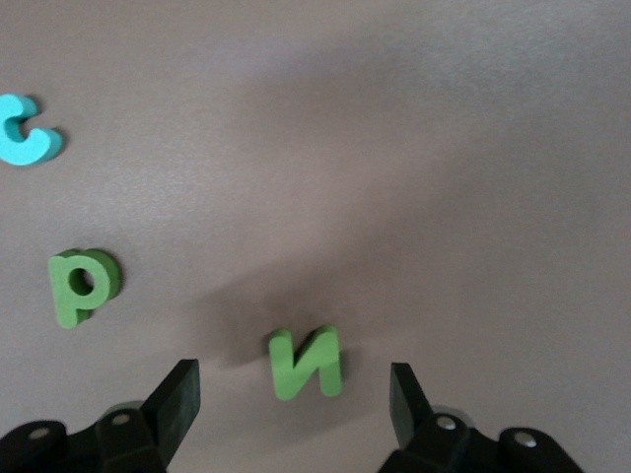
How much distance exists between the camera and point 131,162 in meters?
0.153

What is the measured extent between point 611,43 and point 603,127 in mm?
31

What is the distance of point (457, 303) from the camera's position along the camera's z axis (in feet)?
0.564

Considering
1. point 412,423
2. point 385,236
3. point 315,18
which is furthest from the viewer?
point 385,236

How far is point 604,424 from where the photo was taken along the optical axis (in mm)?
189

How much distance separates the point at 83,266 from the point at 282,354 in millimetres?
91

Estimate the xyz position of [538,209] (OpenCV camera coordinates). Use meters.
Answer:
(0.094, -0.013, 0.163)

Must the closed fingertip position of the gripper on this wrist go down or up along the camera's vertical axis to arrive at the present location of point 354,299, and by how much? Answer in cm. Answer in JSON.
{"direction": "up", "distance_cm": 3.6}

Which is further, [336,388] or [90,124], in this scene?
[336,388]

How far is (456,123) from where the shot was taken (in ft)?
0.503

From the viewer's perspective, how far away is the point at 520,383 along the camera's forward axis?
183 millimetres

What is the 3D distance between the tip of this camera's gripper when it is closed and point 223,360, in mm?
36

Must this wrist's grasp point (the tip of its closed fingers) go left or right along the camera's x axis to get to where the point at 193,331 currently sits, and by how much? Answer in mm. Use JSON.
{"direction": "left", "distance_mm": 46}

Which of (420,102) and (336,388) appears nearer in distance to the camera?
(420,102)

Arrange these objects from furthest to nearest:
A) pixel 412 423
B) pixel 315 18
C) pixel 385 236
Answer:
pixel 385 236 > pixel 315 18 > pixel 412 423

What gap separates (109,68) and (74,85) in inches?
0.61

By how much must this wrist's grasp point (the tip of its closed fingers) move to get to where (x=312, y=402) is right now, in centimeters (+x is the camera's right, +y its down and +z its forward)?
(0.7, 1.5, 1.7)

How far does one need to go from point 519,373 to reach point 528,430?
0.089m

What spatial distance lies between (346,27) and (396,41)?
0.066ft

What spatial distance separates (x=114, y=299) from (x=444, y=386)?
0.157 meters

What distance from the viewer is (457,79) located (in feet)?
0.490

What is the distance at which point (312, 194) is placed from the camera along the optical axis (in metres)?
0.158

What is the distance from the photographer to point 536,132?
0.155 metres

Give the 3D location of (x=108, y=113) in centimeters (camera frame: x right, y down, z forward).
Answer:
(-8.2, -5.0, 14.9)

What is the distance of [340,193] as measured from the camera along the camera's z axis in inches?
6.25

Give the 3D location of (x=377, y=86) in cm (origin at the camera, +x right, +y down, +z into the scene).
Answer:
(2.3, -6.1, 14.9)

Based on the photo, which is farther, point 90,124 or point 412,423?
point 90,124
